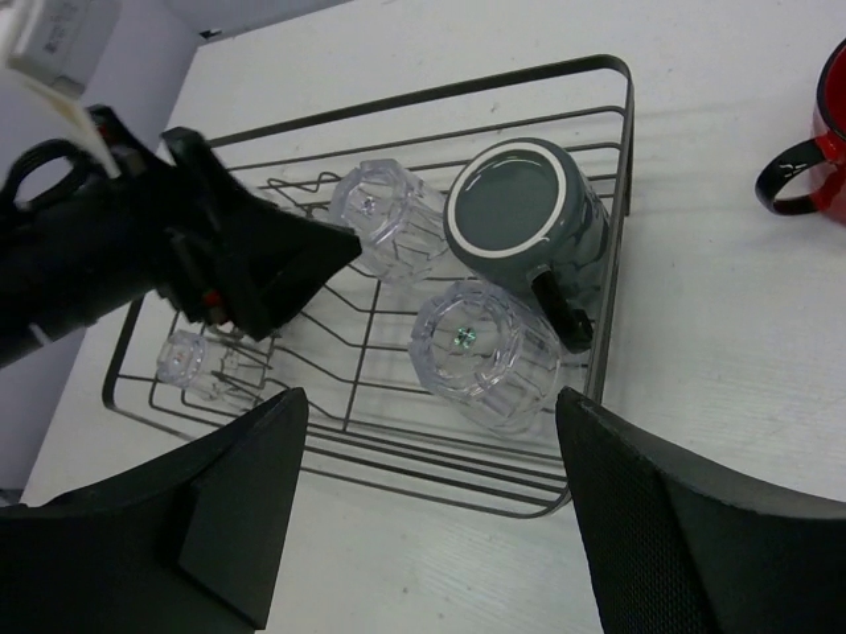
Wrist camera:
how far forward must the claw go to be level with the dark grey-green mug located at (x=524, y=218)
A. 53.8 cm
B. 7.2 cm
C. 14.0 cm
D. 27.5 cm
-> C. 14.0 cm
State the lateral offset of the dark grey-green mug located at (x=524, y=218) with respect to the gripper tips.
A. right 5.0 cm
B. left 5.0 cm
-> A. right 5.0 cm
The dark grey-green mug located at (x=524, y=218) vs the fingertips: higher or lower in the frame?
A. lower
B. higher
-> B. higher
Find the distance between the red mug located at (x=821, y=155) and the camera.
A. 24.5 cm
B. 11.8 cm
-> A. 24.5 cm
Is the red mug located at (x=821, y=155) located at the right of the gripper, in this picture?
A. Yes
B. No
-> A. Yes
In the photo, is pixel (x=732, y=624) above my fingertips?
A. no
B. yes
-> A. no
